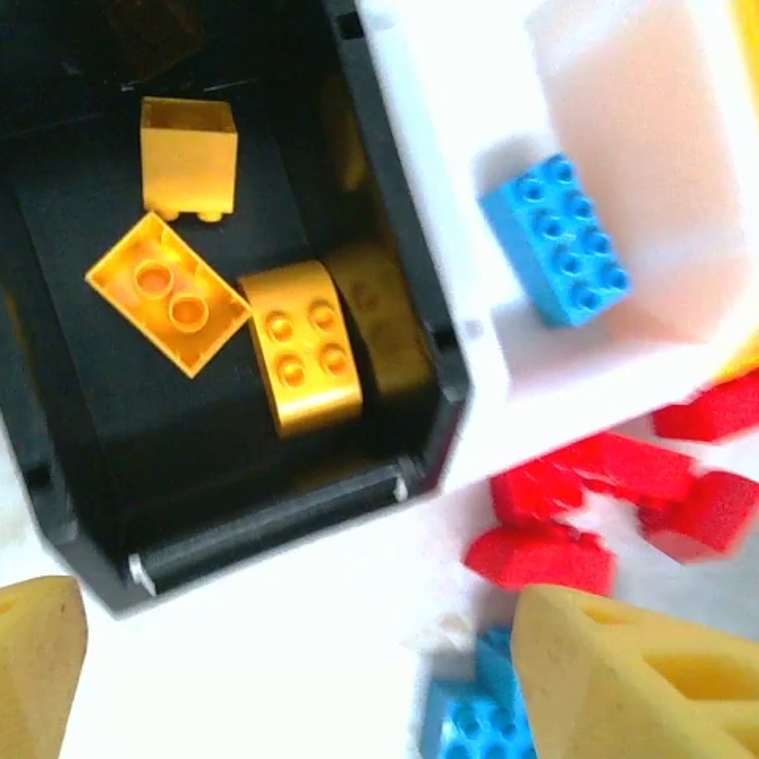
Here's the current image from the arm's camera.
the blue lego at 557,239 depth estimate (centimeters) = 24.1
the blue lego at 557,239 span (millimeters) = 63
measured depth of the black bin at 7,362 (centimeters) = 15.0
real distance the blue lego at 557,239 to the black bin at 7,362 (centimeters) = 20.1
